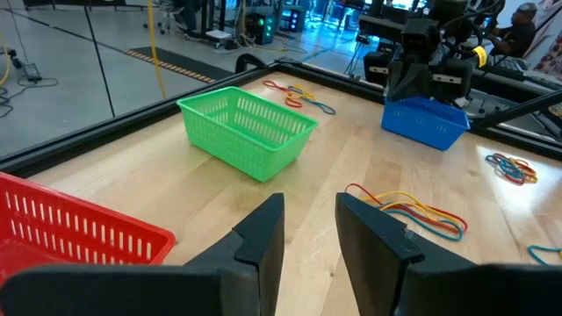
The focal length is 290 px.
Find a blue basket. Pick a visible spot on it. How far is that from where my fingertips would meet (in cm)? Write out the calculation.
Where the fingertips would meet: pixel (309, 210), depth ≈ 11.0 cm
Blue basket: pixel (420, 118), depth ≈ 51.3 cm
Ahead = object depth - fingertip depth = 51.3 - 11.0 = 40.3 cm
Right of the fingertips ≈ 23.8 cm
Down from the fingertips ≈ -9.6 cm
Total distance = sqrt(ahead^2 + right^2 + down^2) = sqrt(40.3^2 + 23.8^2 + (-9.6)^2) = 47.8 cm
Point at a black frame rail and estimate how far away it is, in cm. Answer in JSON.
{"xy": [33, 159], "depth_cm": 28.3}
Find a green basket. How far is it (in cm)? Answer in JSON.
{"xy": [256, 128], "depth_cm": 42.7}
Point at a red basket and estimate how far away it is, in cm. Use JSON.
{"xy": [57, 228], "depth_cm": 20.2}
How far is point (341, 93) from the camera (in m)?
0.704
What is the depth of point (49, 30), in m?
3.652
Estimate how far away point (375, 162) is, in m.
0.438
